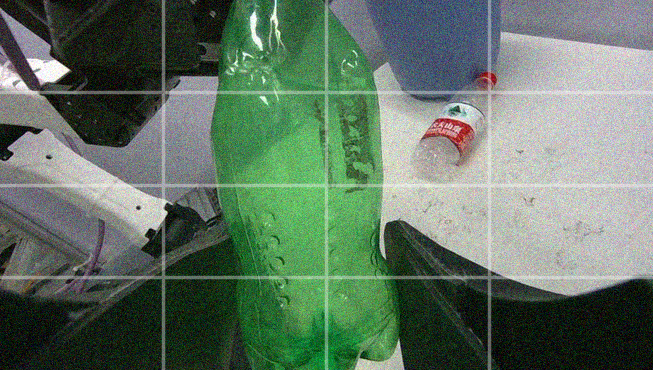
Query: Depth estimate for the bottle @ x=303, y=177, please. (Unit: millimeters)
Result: 100 mm.
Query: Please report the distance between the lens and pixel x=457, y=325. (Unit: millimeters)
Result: 74 mm.
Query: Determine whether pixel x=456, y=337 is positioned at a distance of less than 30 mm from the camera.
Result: No.
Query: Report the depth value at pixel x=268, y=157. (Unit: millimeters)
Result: 98 mm.
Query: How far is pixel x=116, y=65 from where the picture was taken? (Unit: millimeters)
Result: 151 mm.
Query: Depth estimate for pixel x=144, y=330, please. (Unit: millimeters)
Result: 63 mm.
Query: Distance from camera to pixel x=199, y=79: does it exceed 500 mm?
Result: Yes.
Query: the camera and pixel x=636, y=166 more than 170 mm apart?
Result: Yes.
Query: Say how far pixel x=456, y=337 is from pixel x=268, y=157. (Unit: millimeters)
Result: 66 mm.
